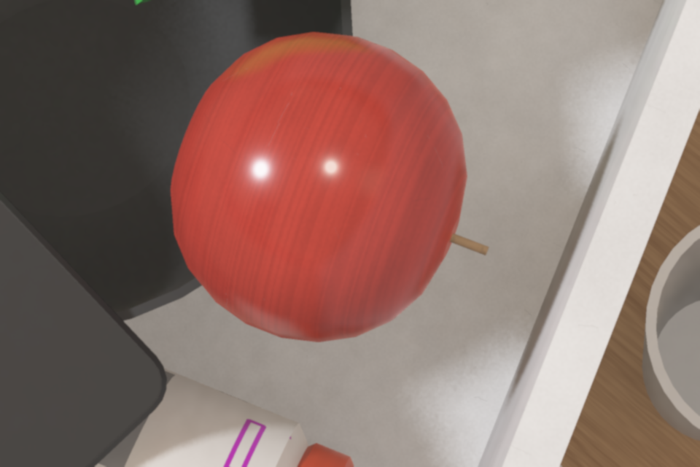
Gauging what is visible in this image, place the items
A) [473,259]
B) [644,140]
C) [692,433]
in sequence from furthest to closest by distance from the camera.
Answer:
[473,259] → [692,433] → [644,140]

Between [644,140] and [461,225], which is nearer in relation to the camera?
[644,140]

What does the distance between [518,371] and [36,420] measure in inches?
6.19

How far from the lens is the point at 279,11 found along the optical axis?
2.533 feet

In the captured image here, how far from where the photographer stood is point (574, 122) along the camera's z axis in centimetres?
81.8

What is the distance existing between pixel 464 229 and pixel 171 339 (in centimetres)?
10.1

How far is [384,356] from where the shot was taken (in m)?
0.81

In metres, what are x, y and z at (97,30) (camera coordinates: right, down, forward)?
(-0.079, -0.064, 0.791)

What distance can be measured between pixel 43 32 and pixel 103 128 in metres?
0.04

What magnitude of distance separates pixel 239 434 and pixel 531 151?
0.15 meters

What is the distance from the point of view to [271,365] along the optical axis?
0.80 metres

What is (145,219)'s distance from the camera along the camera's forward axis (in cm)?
76.6

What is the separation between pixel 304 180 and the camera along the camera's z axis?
0.64 meters

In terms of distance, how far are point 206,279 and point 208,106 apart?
4.6 cm

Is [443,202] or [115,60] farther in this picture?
[115,60]

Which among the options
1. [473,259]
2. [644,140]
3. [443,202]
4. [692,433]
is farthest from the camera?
[473,259]

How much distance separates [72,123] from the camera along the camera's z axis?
2.558ft

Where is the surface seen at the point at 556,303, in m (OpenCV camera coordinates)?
(0.055, 0.018, 0.665)

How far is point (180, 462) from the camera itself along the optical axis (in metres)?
0.72

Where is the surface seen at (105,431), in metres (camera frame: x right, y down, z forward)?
(-0.068, 0.055, 0.702)

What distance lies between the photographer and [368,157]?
25.15 inches

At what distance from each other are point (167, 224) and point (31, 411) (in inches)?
3.48

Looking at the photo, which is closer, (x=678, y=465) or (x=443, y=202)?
(x=443, y=202)
